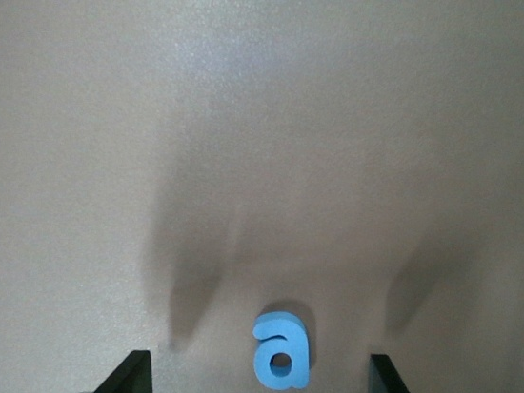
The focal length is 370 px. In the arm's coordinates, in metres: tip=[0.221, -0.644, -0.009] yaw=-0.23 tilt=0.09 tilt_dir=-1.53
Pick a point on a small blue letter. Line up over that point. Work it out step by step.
Small blue letter: pixel (279, 332)
Going straight down, the gripper lands at: (260, 371)
Gap right in the image ~ 0.008 m
Gap up in the image ~ 0.022 m
Image right, in the arm's axes = (cos(yaw), sin(yaw)) = (cos(-0.23), sin(-0.23)) = (0.974, -0.228)
Image up, in the arm's axes = (-sin(yaw), cos(yaw)) = (0.228, 0.974)
Move = gap right * image right + gap up * image up = 0.008 * (0.974, -0.228) + 0.022 * (0.228, 0.974) = (0.013, 0.020) m
Goal = tip + move = (0.221, -0.644) + (0.013, 0.020) = (0.234, -0.624) m
Length of the move = sqrt(0.013**2 + 0.020**2) = 0.024 m
Lined up already (within 0.02 m)? 0.024 >= 0.02, so no
